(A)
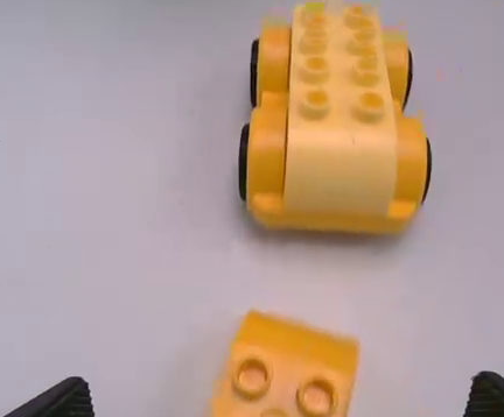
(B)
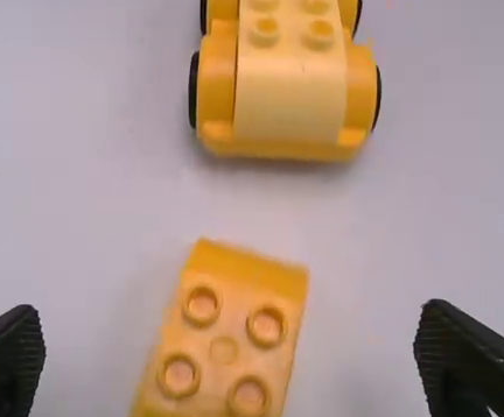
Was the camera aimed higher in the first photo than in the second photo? yes
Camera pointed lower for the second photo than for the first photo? yes
